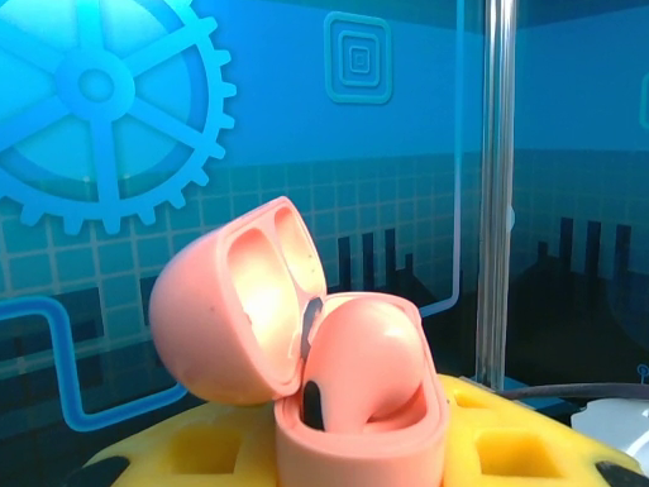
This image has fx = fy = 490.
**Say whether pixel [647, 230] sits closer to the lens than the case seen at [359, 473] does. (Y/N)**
N

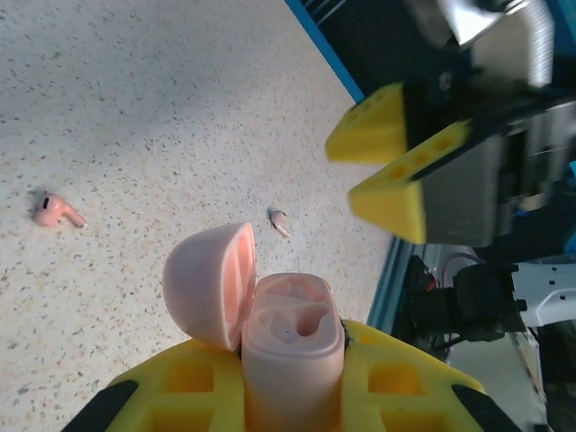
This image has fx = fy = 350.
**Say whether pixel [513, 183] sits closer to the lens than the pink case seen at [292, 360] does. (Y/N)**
N

